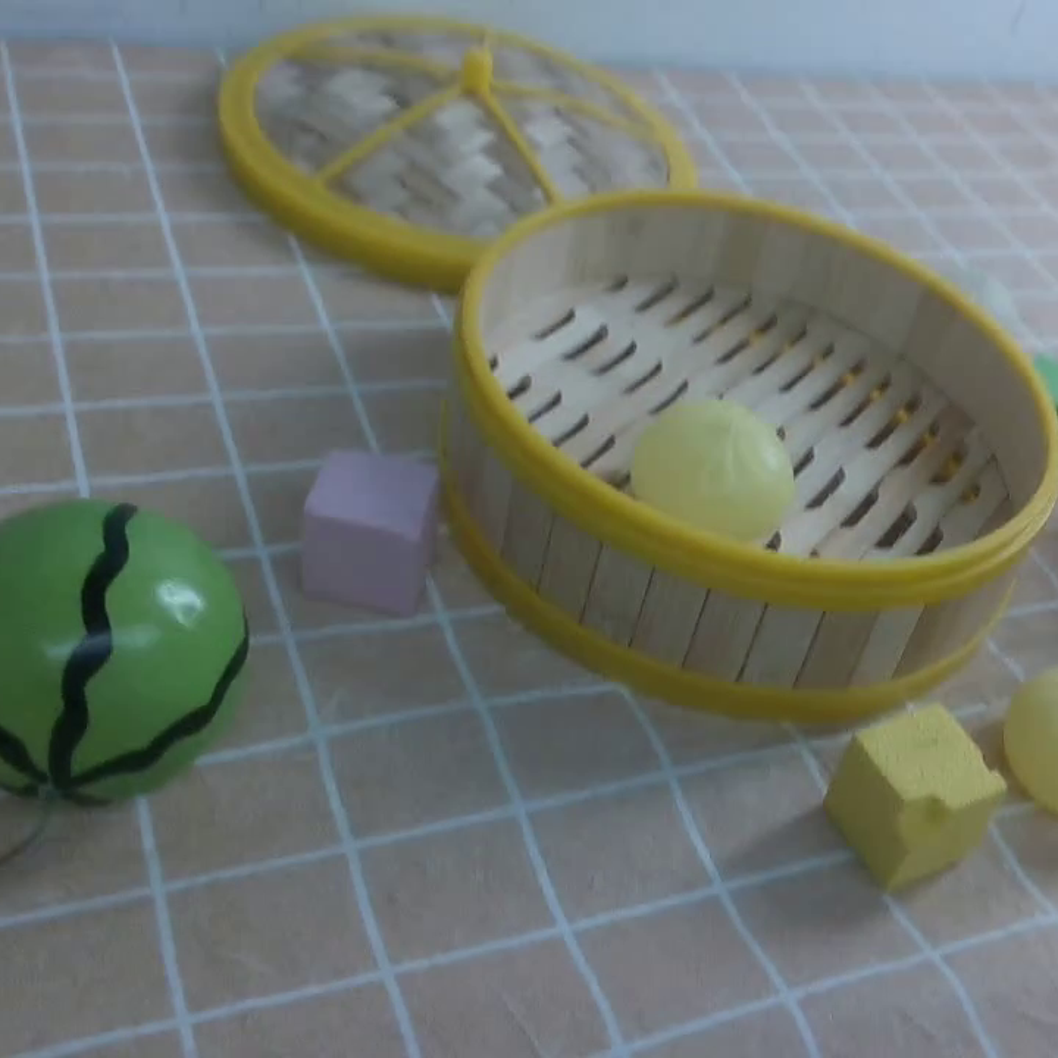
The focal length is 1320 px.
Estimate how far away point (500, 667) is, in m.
0.425
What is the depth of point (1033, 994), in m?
0.380
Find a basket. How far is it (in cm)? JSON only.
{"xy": [653, 299], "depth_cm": 55.4}
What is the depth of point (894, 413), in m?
0.536
